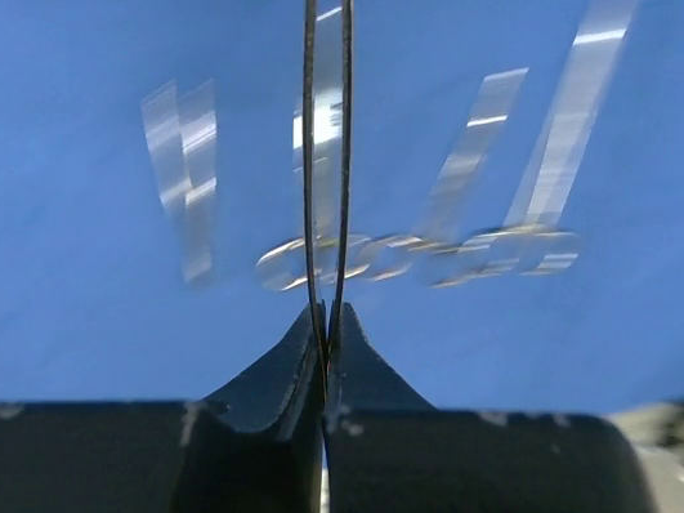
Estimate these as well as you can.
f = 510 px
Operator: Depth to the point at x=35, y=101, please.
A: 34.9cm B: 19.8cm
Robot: B
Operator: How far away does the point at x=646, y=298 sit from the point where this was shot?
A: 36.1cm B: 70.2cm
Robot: A
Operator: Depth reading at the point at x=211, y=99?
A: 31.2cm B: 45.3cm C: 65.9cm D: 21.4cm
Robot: D
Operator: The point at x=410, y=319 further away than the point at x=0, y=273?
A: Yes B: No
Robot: A
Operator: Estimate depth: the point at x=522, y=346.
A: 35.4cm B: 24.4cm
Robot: A
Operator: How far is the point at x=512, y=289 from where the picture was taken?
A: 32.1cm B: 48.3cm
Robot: A
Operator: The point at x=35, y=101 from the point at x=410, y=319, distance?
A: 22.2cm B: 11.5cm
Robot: A
